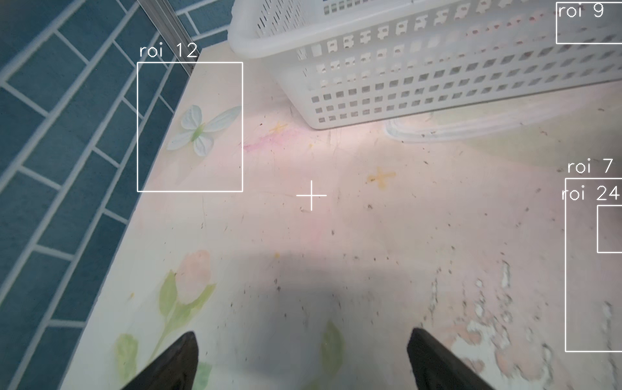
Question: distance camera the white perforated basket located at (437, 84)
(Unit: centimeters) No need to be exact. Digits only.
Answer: 18

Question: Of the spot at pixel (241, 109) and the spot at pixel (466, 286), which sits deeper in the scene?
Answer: spot at pixel (241, 109)

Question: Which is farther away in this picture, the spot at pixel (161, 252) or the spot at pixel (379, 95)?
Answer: spot at pixel (161, 252)

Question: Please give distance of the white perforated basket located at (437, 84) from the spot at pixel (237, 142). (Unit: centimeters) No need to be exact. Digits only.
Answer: 22

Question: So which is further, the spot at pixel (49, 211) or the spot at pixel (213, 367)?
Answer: spot at pixel (49, 211)

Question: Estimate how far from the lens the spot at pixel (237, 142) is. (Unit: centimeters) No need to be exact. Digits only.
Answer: 27

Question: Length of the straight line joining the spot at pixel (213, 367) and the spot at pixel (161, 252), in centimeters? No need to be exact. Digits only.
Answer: 13

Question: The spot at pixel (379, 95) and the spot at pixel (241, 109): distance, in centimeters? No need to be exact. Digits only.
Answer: 20

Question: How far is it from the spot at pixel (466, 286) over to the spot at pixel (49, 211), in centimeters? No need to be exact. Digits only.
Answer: 41

